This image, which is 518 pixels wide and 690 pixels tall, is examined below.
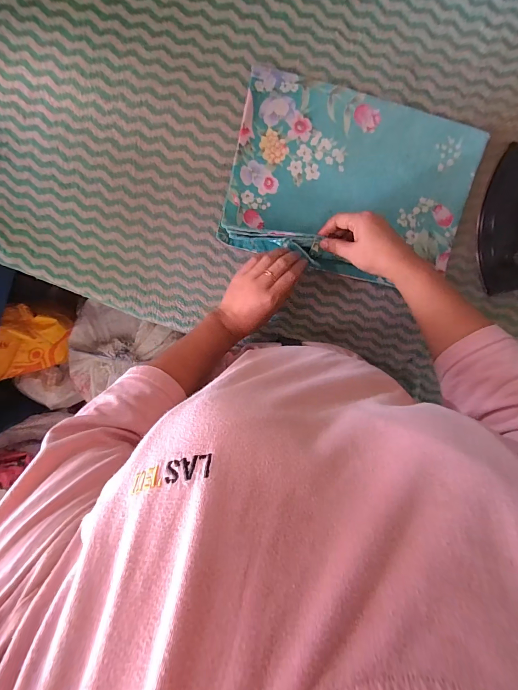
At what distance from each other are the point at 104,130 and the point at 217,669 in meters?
0.542

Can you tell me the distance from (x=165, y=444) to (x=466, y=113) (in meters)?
0.544

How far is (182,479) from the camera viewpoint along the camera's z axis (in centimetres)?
15.3

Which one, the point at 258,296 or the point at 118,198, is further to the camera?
the point at 118,198

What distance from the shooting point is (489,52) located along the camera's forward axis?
39.4cm

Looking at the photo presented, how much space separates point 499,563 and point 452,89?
530 mm

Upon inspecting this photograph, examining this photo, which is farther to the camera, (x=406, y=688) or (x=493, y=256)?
(x=493, y=256)

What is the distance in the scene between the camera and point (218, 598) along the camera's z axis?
0.399 feet

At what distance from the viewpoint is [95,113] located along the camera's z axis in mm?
413

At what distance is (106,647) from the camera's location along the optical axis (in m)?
0.118

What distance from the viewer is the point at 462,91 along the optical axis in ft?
1.334

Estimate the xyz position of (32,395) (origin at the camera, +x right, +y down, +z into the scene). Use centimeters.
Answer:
(-58.7, 13.2, 80.3)

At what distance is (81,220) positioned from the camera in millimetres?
440

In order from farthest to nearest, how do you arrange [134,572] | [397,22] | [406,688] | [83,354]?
[83,354], [397,22], [134,572], [406,688]

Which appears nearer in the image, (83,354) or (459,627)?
(459,627)

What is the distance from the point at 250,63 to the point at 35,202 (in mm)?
343

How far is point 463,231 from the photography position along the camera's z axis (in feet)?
1.442

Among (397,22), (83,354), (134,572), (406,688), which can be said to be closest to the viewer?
(406,688)

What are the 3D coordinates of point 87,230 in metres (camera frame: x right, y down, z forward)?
(-0.245, -0.164, 0.443)

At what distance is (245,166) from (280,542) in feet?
1.427

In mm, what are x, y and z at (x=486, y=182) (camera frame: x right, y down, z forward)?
(317, -226, 432)

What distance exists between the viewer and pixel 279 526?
0.459ft

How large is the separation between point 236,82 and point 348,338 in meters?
0.375
